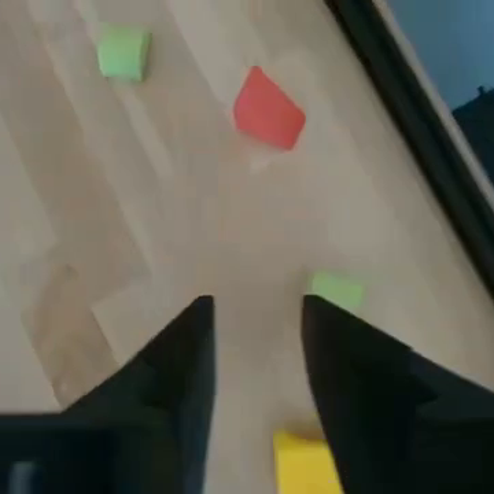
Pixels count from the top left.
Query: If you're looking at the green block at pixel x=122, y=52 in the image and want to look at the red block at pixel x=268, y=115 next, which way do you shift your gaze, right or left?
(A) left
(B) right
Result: B
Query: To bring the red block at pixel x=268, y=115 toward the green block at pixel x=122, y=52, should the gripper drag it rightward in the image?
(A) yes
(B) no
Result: B
